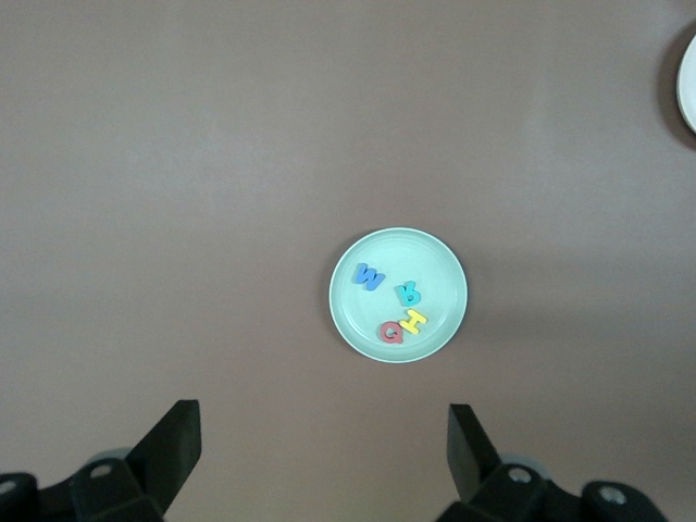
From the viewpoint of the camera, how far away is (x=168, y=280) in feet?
2.07

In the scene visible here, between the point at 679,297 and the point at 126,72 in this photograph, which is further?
the point at 679,297

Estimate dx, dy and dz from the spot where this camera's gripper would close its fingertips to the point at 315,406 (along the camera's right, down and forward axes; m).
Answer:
(-0.045, 0.157, 0.494)

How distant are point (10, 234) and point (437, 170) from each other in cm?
64.0

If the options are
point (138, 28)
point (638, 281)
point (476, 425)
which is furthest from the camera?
point (638, 281)

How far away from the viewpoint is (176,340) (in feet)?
2.11

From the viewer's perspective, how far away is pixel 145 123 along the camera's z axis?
0.60m

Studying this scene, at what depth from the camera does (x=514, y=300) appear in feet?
2.08

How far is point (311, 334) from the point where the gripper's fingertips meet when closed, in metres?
0.48

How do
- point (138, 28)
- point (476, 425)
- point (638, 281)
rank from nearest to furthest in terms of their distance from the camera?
1. point (476, 425)
2. point (138, 28)
3. point (638, 281)

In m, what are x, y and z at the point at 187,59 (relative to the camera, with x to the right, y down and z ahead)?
(-0.231, -0.292, 0.591)

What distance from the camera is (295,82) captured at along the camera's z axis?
1.949ft

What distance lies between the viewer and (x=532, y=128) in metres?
0.60

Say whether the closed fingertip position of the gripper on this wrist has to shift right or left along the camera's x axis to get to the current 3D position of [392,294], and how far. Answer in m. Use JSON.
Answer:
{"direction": "right", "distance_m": 0.071}

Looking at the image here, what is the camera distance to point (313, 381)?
0.65 m

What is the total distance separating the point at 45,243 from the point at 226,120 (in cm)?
33.0

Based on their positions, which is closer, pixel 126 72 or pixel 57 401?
pixel 126 72

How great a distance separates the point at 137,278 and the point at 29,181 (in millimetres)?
208

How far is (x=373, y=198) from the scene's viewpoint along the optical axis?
61.6 centimetres

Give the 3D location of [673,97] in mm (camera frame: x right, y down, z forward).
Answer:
(458, -240, 595)

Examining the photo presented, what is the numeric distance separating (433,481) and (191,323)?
1.498 feet

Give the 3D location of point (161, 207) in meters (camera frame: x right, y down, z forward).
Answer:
(-0.279, -0.086, 0.618)

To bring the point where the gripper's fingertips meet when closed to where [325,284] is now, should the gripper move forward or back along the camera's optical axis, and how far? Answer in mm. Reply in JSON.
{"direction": "forward", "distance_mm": 468}

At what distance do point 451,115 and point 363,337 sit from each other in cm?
34.7

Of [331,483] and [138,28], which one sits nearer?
[138,28]

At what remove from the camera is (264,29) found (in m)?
0.59

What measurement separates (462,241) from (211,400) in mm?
457
